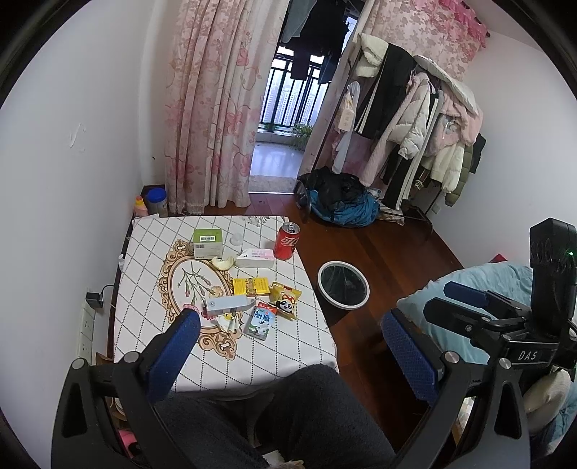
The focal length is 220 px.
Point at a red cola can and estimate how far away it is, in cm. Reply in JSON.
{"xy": [287, 241], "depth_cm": 65.6}
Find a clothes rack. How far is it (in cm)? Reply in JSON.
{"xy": [415, 119], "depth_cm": 106.7}
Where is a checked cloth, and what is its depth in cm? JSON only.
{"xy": [144, 289], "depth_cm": 50.0}
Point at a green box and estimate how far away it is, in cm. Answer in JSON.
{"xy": [207, 244], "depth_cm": 59.1}
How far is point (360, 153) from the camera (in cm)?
162.5
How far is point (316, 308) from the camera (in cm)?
61.0
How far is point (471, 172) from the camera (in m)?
1.430
